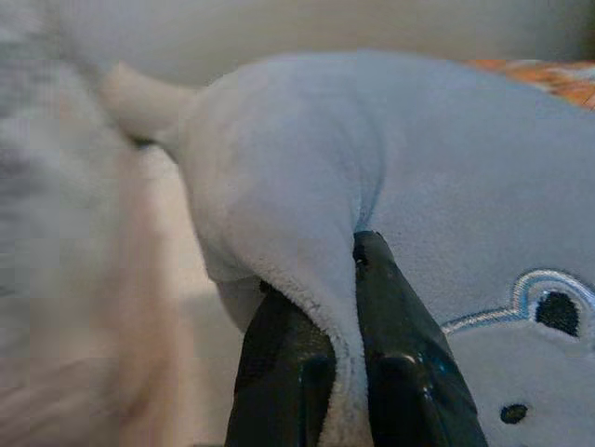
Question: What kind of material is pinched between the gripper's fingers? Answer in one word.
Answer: Fabric

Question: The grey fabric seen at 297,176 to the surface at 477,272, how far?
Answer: 5.7 cm

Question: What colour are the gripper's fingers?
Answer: The gripper's fingers are black.

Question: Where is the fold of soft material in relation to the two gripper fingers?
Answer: Between the two fingers

